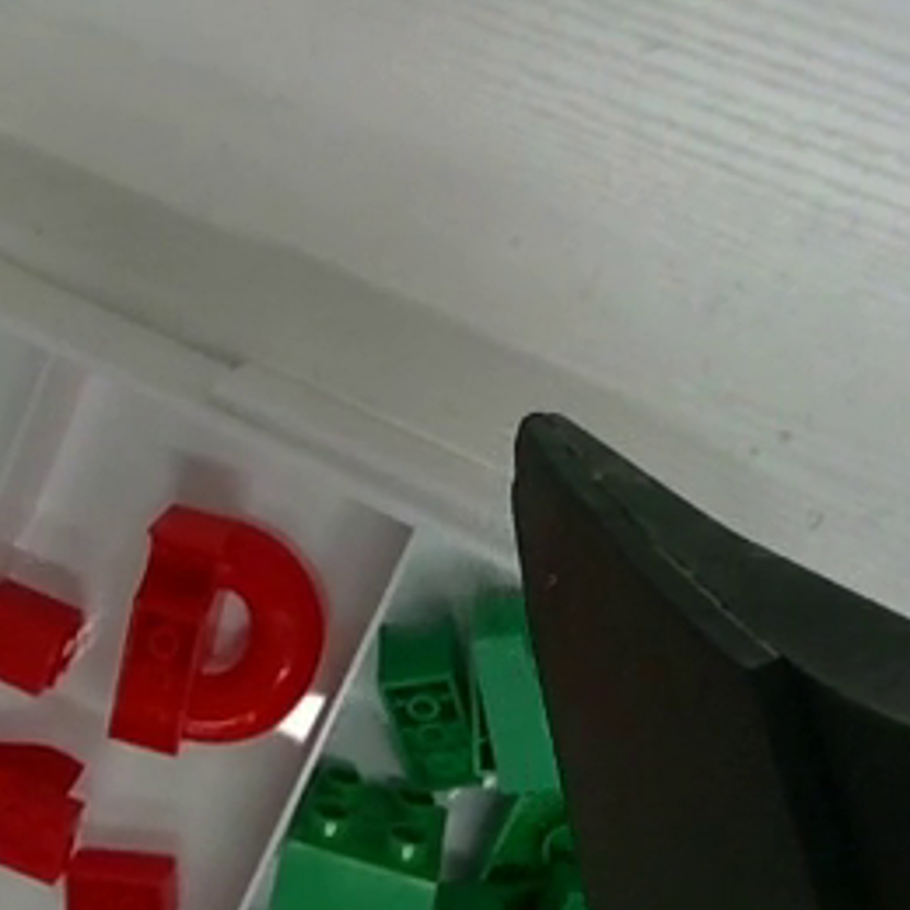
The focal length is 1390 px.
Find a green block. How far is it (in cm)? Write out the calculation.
Location: (358, 859)
Opposite edges: (286, 840), (435, 877)
Apparent span = sqrt((435 - 286)**2 + (877 - 840)**2) = 154 px
Physical span ~ 3.0 cm
Depth = focal length * physical span / apparent span = 1390 * 3.0 / 154 = 27.1 cm
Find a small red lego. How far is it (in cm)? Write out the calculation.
Location: (22, 631)
Opposite edges: (1, 681), (42, 592)
Apparent span = sqrt((42 - 1)**2 + (681 - 592)**2) = 98 px
Physical span ~ 2.1 cm
Depth = focal length * physical span / apparent span = 1390 * 2.1 / 98 = 29.8 cm
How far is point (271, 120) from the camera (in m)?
0.302
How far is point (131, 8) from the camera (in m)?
0.306
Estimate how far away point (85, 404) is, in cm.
30.8
